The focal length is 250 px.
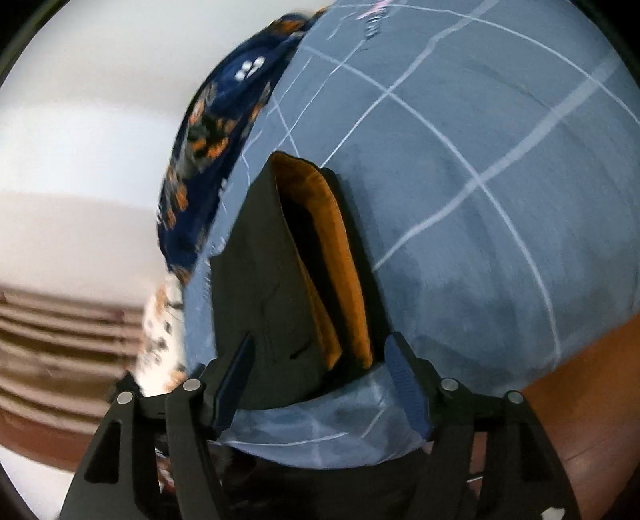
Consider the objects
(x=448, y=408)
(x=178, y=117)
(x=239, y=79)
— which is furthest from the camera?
(x=178, y=117)

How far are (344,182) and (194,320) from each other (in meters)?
0.656

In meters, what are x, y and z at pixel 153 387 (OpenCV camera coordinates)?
(-0.690, 0.482, 0.770)

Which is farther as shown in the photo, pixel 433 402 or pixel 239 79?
pixel 239 79

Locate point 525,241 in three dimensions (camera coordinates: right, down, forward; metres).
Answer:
(0.101, -0.015, 0.088)

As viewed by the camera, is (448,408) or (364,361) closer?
(448,408)

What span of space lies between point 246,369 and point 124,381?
0.304 m

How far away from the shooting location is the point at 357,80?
0.660ft

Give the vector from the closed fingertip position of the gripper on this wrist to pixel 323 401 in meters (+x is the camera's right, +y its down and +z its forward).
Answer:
(0.003, 0.076, 0.064)

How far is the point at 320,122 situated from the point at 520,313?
268 mm

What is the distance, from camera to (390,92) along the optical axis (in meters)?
0.165

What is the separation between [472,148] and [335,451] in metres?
0.252

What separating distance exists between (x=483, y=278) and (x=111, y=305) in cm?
158.4

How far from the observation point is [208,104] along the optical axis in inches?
16.00

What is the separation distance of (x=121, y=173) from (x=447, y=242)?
874mm

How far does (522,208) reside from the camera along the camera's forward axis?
89mm

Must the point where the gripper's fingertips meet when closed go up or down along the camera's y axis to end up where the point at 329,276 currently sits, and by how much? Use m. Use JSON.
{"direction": "up", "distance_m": 0.034}

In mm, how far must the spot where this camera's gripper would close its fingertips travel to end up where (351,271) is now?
54

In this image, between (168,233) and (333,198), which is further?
(168,233)

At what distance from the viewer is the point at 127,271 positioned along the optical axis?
2.933 ft

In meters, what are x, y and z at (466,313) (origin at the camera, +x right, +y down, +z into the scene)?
(0.078, 0.022, 0.112)

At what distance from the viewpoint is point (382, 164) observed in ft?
0.557

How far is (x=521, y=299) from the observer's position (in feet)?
0.288

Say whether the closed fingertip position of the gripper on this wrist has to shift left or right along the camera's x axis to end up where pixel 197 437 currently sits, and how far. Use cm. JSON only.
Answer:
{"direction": "left", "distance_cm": 3.5}

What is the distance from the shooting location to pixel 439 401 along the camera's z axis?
0.221 feet

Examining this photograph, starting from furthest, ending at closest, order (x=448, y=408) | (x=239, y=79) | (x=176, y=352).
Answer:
(x=176, y=352) → (x=239, y=79) → (x=448, y=408)

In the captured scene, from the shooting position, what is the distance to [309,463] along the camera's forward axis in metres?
0.196
